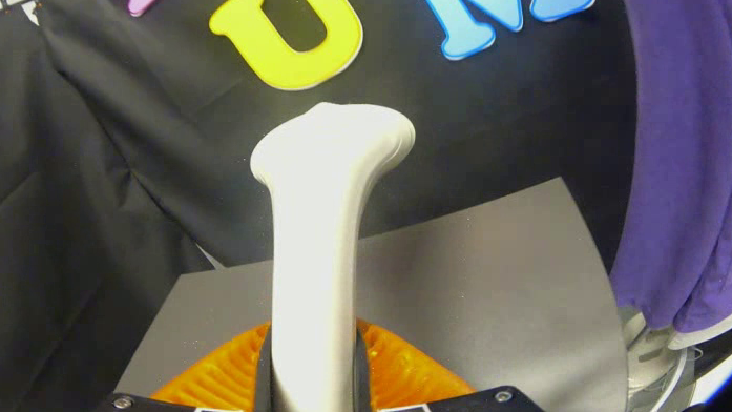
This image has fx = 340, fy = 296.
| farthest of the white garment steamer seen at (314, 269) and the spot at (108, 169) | The spot at (108, 169). |
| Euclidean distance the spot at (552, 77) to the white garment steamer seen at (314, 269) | 71.1 cm. |
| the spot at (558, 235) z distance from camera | 25.6 cm. |
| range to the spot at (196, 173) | 81.2 cm. |
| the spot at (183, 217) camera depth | 87.5 cm. |
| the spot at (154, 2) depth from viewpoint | 54.9 cm. |
